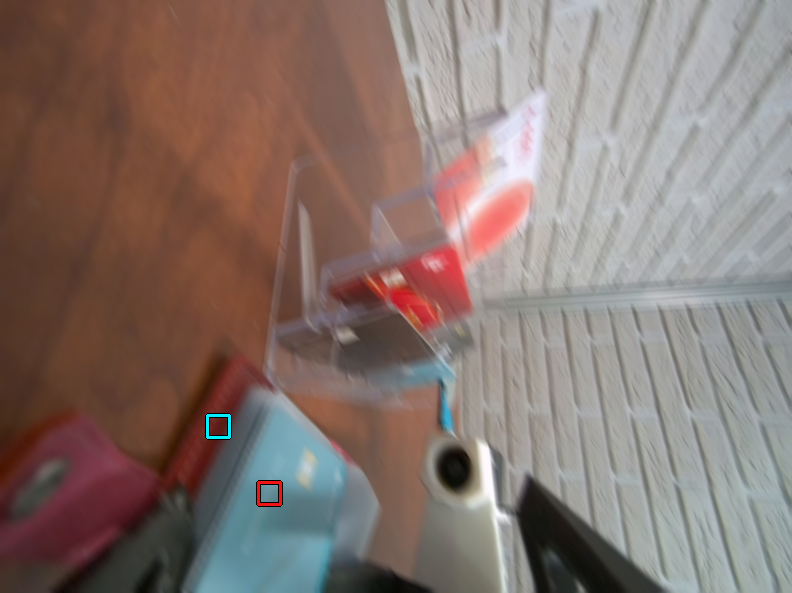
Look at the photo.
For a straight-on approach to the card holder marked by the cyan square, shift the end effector five centimetres to the left and zero centimetres up.
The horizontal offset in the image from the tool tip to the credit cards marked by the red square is three centimetres to the left.
